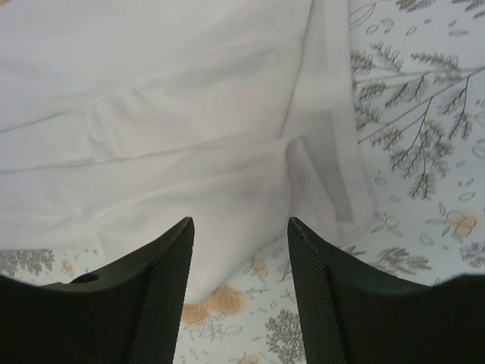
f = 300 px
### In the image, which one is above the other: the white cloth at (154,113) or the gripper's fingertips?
the white cloth at (154,113)

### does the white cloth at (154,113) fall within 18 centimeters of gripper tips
yes

